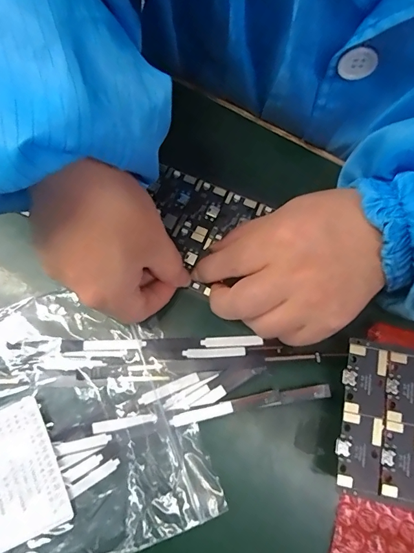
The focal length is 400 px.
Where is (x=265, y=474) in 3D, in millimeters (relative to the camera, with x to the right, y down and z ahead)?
(34, 114, 234)

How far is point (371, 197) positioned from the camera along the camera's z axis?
211mm

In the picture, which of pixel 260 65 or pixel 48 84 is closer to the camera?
pixel 48 84

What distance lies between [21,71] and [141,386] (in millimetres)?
170

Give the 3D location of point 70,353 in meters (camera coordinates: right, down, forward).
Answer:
(-0.082, 0.046, 0.244)

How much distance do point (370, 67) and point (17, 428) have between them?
0.28 metres

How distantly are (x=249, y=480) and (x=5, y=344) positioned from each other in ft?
0.55

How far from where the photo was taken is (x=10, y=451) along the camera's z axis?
0.23m

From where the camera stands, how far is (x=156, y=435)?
23.3cm

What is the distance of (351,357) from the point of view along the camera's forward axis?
0.739 ft

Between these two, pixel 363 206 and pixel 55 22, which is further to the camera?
pixel 363 206

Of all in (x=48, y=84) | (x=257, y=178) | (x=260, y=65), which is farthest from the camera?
(x=257, y=178)

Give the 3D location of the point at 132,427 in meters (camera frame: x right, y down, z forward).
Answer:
(-0.043, 0.087, 0.233)

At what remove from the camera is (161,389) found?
0.789 ft

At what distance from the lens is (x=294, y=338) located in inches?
9.05

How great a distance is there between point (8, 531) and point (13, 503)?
13mm

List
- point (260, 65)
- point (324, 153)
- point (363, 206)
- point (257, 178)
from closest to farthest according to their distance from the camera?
point (363, 206) → point (260, 65) → point (324, 153) → point (257, 178)

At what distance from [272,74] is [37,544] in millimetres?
293

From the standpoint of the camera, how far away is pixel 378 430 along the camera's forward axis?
0.21 metres

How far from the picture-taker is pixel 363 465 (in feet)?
0.68

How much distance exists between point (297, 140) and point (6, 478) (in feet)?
0.93

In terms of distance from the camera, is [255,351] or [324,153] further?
[324,153]

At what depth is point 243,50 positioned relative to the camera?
23.1 cm
